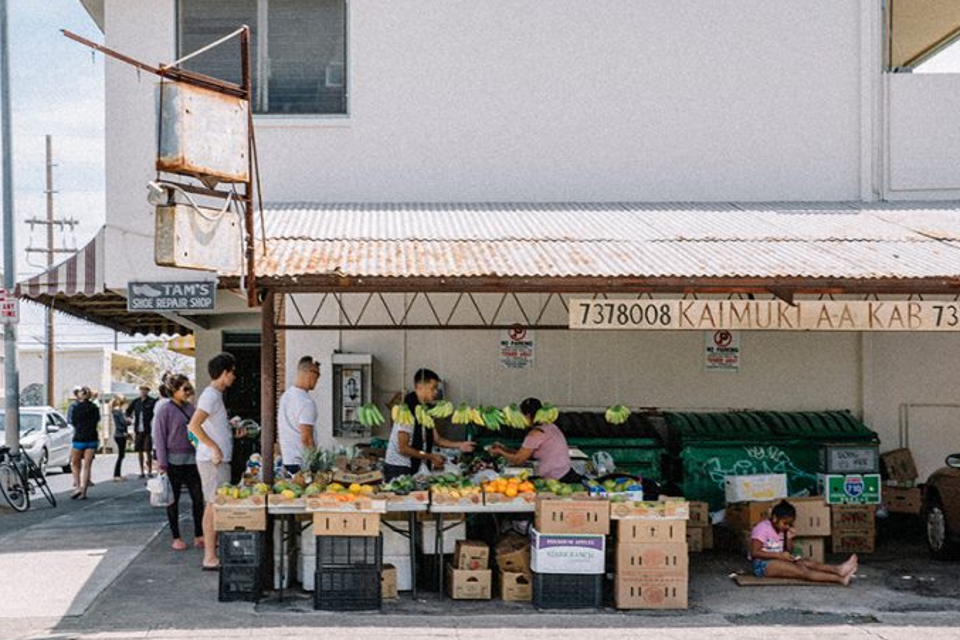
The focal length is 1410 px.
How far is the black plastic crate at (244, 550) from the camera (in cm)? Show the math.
Opposite edges: (218, 549), (265, 549)
Physical size ≈ 38.1 cm
Apparent size = 265 − 218 = 47 px
Depth = focal length × physical size / apparent size = 1410 × 38.1 / 47 = 1143.0 cm
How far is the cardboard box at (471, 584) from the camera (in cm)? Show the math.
Opposite edges: (450, 584), (492, 584)
Physical size ≈ 34.4 cm
Apparent size = 492 − 450 = 42 px
Depth = focal length × physical size / apparent size = 1410 × 34.4 / 42 = 1154.9 cm
